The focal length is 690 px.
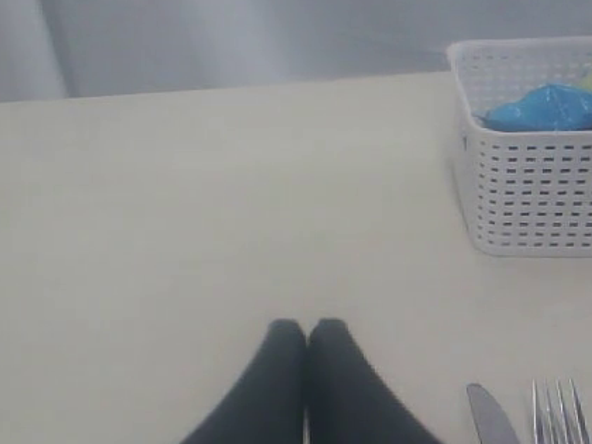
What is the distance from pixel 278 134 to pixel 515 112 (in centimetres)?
21.9

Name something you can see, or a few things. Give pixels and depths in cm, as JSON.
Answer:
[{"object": "table", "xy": [76, 244], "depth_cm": 47.9}]

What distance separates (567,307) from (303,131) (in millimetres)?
280

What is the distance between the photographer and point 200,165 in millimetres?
556

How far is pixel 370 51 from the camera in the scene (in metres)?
0.76

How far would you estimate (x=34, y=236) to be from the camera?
491 mm

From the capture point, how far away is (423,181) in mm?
513

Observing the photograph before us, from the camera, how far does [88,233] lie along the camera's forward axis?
0.49m

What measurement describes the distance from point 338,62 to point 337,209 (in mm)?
331

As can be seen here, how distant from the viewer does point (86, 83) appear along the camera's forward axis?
80.1 cm

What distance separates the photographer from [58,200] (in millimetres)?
527

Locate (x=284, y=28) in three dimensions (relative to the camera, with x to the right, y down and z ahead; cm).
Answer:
(-1.3, -21.1, 75.2)

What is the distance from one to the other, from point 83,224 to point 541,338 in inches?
12.38

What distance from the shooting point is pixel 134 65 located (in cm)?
78.3

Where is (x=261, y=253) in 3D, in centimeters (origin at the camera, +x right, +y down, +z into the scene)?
(-2.3, 2.0, 45.5)

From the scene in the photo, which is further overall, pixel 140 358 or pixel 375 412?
pixel 140 358

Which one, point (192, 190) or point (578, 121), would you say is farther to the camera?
point (192, 190)

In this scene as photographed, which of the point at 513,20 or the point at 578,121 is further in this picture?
the point at 513,20
